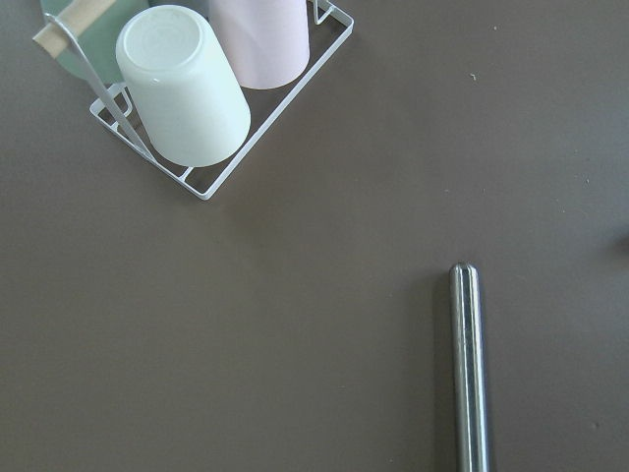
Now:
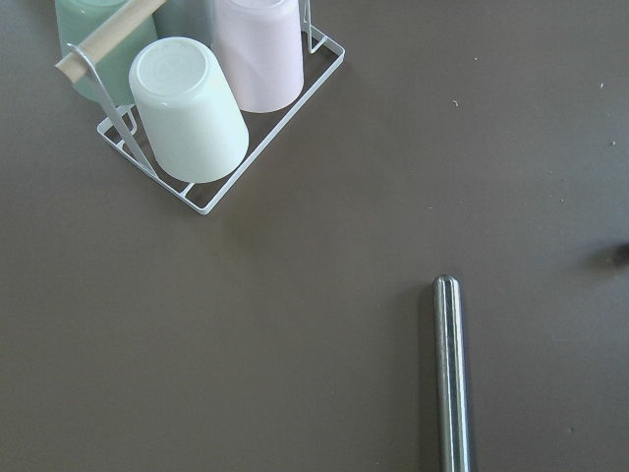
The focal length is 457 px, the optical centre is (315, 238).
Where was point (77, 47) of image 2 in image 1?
[55, 17]
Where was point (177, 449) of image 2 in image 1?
[180, 447]
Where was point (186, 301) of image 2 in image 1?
[187, 292]
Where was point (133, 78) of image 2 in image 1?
[120, 51]
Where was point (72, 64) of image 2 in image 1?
[51, 36]
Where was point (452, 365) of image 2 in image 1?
[470, 358]
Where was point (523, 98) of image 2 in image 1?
[546, 71]
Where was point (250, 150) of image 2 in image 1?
[252, 131]
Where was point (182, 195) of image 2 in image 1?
[181, 179]
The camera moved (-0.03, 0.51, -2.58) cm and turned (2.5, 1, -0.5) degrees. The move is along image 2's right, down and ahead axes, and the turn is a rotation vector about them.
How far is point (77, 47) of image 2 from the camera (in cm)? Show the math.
In image 1: (55, 17)
Lens distortion: small
With the camera's turn undone = (55, 17) rotated by (-2.5, -1, 0.5) degrees = (52, 37)
Parallax in x = 52 - 77 = -25 px
Pixels from centre = 52 - 315 = -263 px
Depth = (focal length * move right - pixels from centre * move ahead) / parallax = (457 * (-0.03) - (-263) * (-2.58)) / (-25) = (-13.71 - 678.54) / (-25) = -692.25 / (-25) = 27.7 cm
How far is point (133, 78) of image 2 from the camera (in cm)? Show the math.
In image 1: (120, 51)
Lens distortion: small
With the camera's turn undone = (120, 51) rotated by (-2.5, -1, 0.5) degrees = (115, 71)
Parallax in x = 115 - 133 = -18 px
Pixels from centre = 115 - 315 = -200 px
Depth = (focal length * move right - pixels from centre * move ahead) / parallax = (457 * (-0.03) - (-200) * (-2.58)) / (-18) = (-13.71 - 516) / (-18) = -529.71 / (-18) = 29.4 cm
